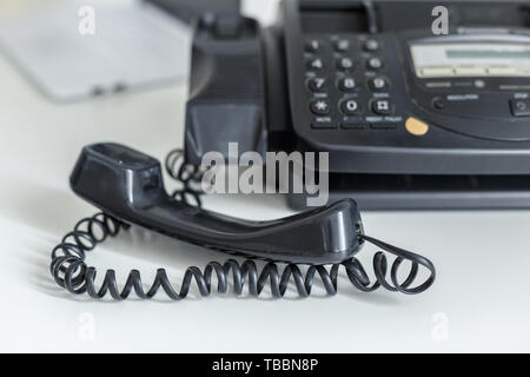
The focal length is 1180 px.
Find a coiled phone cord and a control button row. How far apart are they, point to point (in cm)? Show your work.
Coiled phone cord: pixel (203, 278), depth ≈ 86.6 cm
Control button row: pixel (355, 125), depth ≈ 93.4 cm
Offset across the image ≈ 16.5 cm
Depth offset = 93.4 - 86.6 = 6.8 cm
Distance = √(offset across the image² + depth offset²) = √(16.5² + 6.8²) = 17.8 cm
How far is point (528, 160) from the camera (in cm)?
93.1
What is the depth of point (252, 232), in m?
0.879
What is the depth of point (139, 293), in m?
0.859
